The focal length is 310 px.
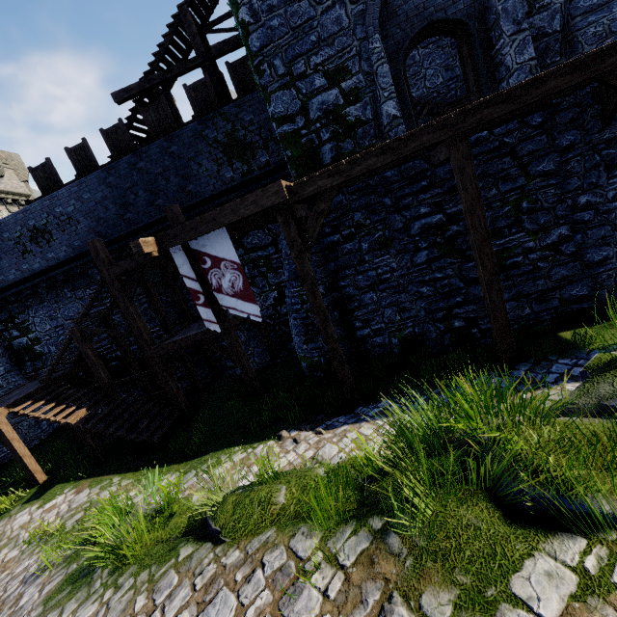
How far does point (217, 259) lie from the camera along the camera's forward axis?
27.1 ft

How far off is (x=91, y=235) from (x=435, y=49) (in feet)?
58.2

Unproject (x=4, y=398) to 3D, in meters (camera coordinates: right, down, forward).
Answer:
(-12.28, 3.64, 12.45)

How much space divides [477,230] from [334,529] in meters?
6.34

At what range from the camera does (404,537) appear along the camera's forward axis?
2535 millimetres

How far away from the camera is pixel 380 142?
29.5 ft

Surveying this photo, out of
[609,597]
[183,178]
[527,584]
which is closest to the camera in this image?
[609,597]

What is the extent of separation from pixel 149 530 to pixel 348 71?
1151cm

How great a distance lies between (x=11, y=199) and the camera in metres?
20.0

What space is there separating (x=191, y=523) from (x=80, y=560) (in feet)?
7.89

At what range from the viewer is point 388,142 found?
642 cm

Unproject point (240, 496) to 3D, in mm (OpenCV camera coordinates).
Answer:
(-914, 2521, 4148)

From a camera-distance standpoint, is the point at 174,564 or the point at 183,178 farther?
the point at 183,178

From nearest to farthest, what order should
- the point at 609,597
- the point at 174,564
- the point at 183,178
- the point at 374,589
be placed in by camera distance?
the point at 609,597, the point at 374,589, the point at 174,564, the point at 183,178

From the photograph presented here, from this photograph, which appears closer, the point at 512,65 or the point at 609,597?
the point at 609,597

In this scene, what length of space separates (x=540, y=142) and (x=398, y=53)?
465 cm

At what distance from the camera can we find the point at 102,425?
1046cm

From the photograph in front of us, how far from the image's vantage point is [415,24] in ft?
28.4

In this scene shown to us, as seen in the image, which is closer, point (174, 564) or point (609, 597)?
point (609, 597)

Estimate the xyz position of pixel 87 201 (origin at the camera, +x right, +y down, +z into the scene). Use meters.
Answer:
(-9.20, -4.47, 12.83)

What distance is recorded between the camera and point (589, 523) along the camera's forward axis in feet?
6.52

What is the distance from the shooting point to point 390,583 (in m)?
2.32

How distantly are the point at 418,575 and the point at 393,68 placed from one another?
11391mm
